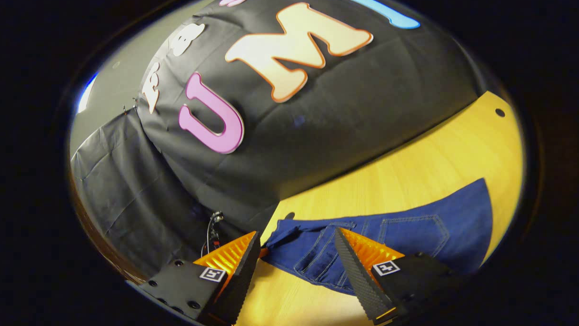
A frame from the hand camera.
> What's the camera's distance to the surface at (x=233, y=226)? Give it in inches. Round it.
Roughly 34in.
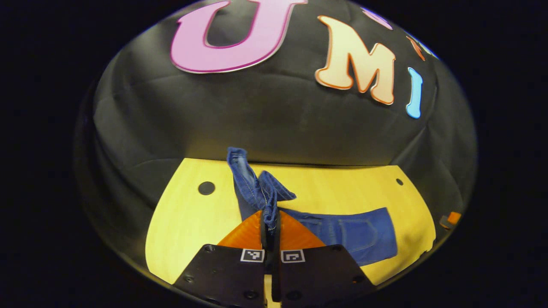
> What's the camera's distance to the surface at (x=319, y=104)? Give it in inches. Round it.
Roughly 12in.
